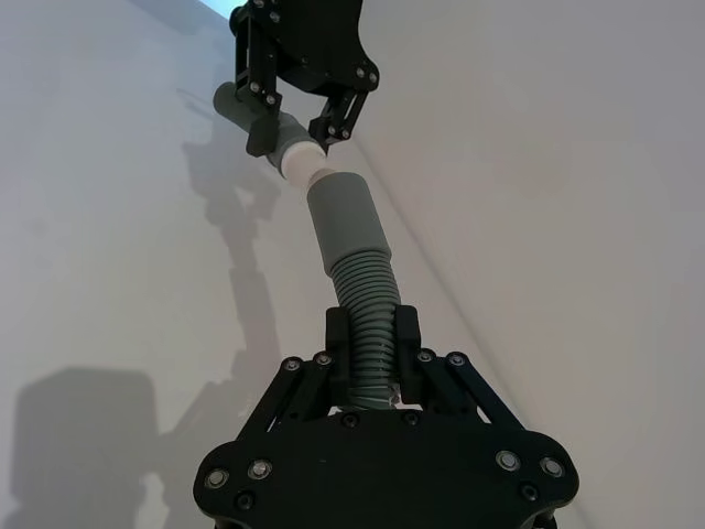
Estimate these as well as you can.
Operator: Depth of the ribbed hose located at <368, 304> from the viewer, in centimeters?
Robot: approximately 17.2 cm
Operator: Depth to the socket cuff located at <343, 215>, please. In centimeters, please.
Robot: approximately 18.7 cm
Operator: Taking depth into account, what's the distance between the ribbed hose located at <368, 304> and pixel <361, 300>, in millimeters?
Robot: approximately 3 mm
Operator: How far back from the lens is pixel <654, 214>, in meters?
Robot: approximately 0.501 m
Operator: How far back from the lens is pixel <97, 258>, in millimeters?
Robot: approximately 241 mm
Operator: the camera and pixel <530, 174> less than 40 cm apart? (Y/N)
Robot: N
